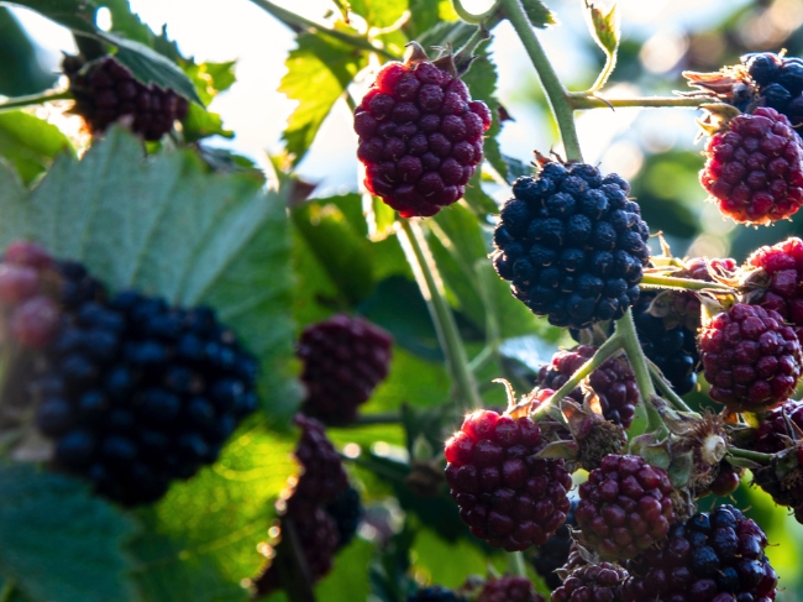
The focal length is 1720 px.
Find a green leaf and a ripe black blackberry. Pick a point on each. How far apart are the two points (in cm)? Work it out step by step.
Green leaf: pixel (156, 235), depth ≈ 18.0 cm
Ripe black blackberry: pixel (141, 390), depth ≈ 16.8 cm
Offset across the image ≈ 1.6 cm
Depth offset = 18.0 - 16.8 = 1.2 cm
Distance = √(offset across the image² + depth offset²) = √(1.6² + 1.2²) = 2.0 cm
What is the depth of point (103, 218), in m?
0.18
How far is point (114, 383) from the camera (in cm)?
16.8
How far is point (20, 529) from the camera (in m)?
0.16
